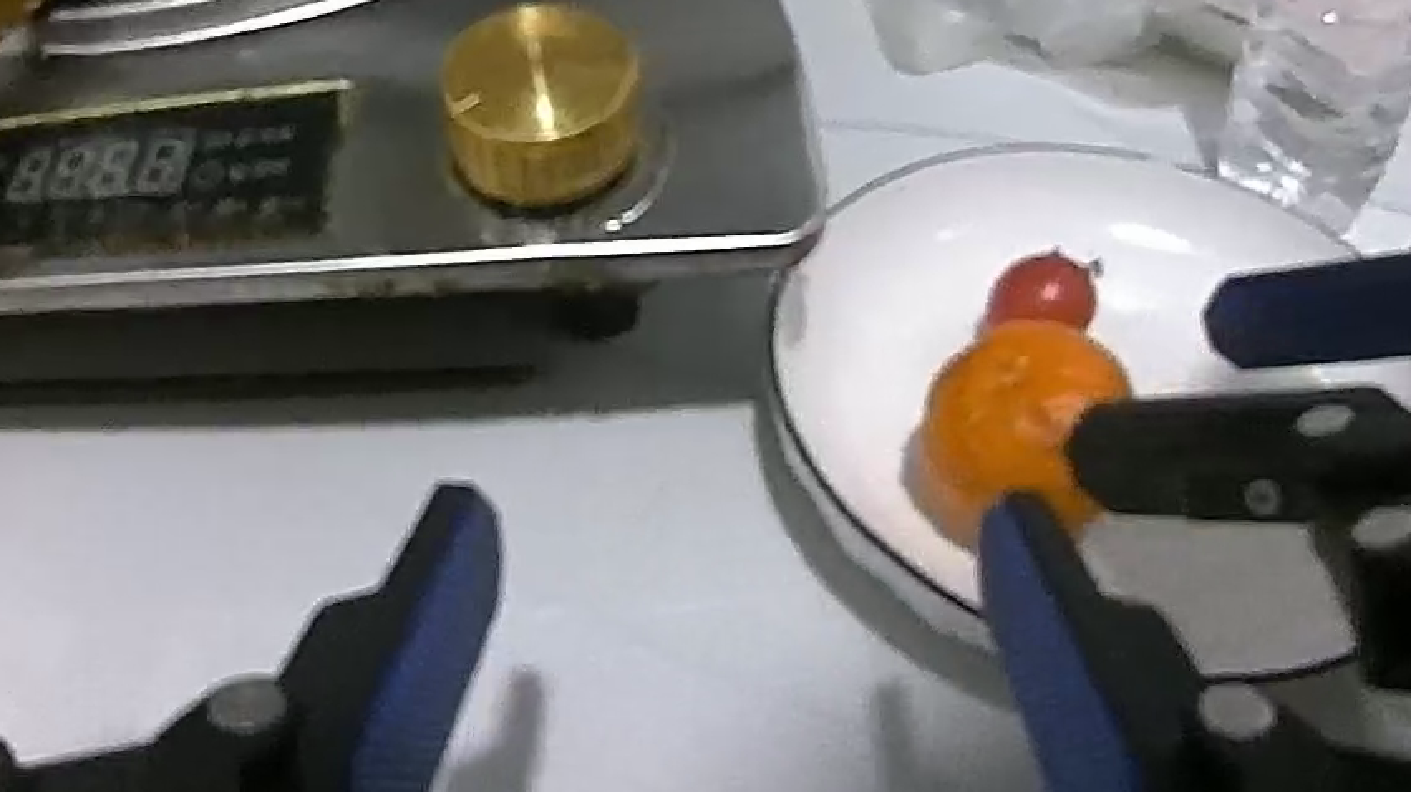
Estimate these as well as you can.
When adding a border on one side to centre the larger orange at x=1000, y=416, which side is left without a border, right or left?
(A) right
(B) left
Answer:
B
Once the picture is given a quarter turn to the left, is the brass knob positioned lower or higher than the larger orange at x=1000, y=416?
(A) lower
(B) higher
Answer:
A
